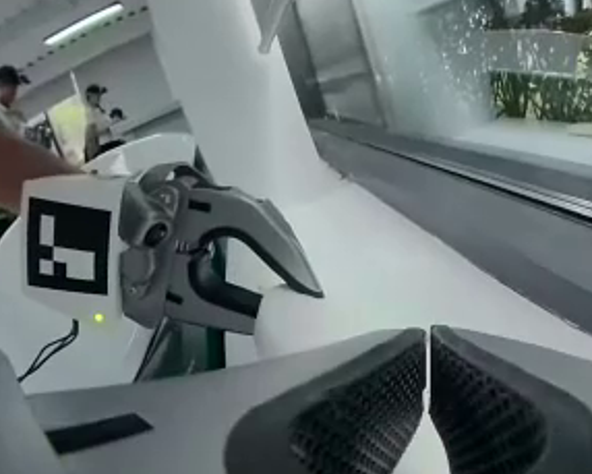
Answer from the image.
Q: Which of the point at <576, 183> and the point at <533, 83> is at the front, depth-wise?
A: the point at <576, 183>
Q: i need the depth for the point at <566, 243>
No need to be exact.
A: 186 mm
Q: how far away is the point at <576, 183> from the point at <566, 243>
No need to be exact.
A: 102 mm
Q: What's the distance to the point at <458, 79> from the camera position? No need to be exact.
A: 647 mm
